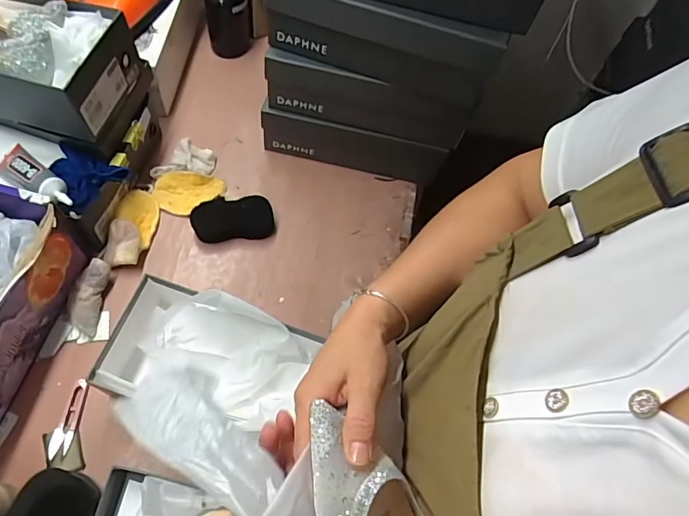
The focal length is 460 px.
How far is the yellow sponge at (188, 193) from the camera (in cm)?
76.5
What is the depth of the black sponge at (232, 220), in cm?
74.6
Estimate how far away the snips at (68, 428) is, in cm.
62.0
